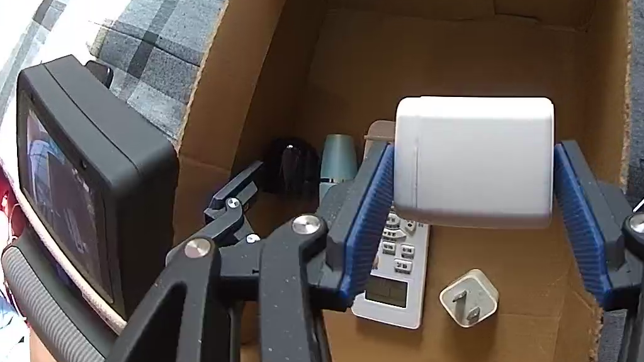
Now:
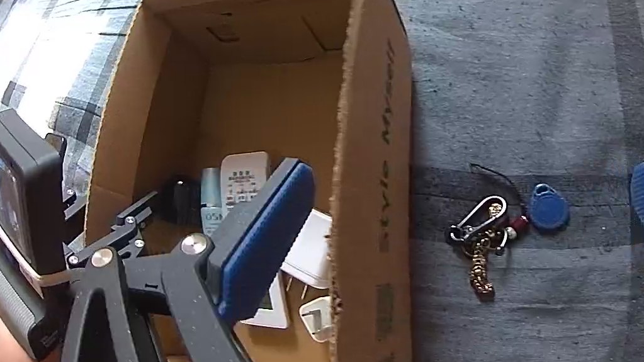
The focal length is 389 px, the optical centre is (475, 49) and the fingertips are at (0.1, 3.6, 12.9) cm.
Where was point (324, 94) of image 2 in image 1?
[492, 63]
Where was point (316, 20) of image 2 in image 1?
out of view
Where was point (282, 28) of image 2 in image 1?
out of view
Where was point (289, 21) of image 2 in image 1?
out of view
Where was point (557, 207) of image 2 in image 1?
out of view
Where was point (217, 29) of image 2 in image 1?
out of view
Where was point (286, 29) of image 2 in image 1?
out of view
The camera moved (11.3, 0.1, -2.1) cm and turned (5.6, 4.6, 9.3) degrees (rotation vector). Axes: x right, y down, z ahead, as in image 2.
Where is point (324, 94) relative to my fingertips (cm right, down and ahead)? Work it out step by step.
In image 1: (492, 63)
Lens distortion: too large to triangulate
Estimated depth ≈ 29.9 cm
Right of the camera ≈ -12.4 cm
Down from the camera ≈ 3.7 cm
Offset = (right, down, depth) - fingertips = (-12.4, 3.7, 29.9) - (0.1, 3.6, 12.9) = (-12.5, 0.1, 17.0) cm
Between the fingers? no
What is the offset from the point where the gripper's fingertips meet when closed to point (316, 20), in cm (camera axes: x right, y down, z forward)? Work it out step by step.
In image 1: out of view, so can't triangulate
Estimated depth ≈ 27.0 cm
Right of the camera ≈ -11.8 cm
Down from the camera ≈ -2.1 cm
Offset = (right, down, depth) - fingertips = (-11.8, -2.1, 27.0) - (0.1, 3.6, 12.9) = (-11.9, -5.7, 14.1) cm
Between the fingers? no
